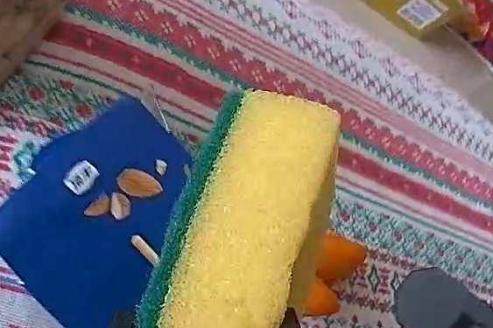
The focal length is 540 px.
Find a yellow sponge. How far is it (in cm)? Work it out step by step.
Location: (250, 216)
Edge pixels: (162, 249), (306, 295)
Size in the image = √((306 − 162)² + (295 − 249)²) = 151 px
True size ≈ 3.7 cm
Depth = focal length × true size / size in the image = 540 × 3.7 / 151 = 13.2 cm
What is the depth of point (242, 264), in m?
0.12
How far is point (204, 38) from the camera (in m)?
0.28
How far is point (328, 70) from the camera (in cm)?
33.4
